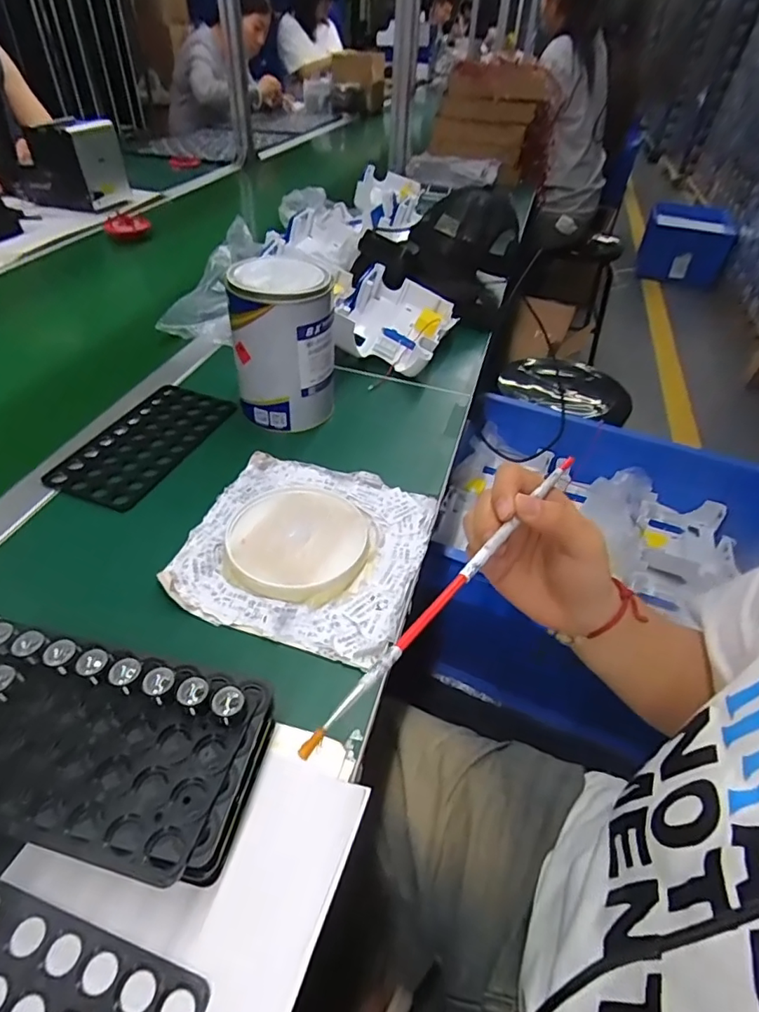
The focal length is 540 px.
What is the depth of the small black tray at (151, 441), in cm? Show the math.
Edges: (42, 480), (235, 406)
Real size parallel to the image plane: about 21.9 cm
Size in the image = sqrt((235 - 42)^2 + (480 - 406)^2) = 207 px
Depth = focal length * real size / size in the image = 540 * 21.9 / 207 = 57.1 cm
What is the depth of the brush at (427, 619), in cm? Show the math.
Edges: (573, 458), (300, 758)
Real size parallel to the image plane: about 21.6 cm
Size in the image = sqrt((573 - 300)^2 + (758 - 458)^2) = 406 px
Depth = focal length * real size / size in the image = 540 * 21.6 / 406 = 28.7 cm
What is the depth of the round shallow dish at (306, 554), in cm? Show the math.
Edges: (223, 545), (371, 545)
Real size parallel to the image plane: about 12.8 cm
Size in the image = 371 - 223 = 148 px
Depth = focal length * real size / size in the image = 540 * 12.8 / 148 = 46.7 cm
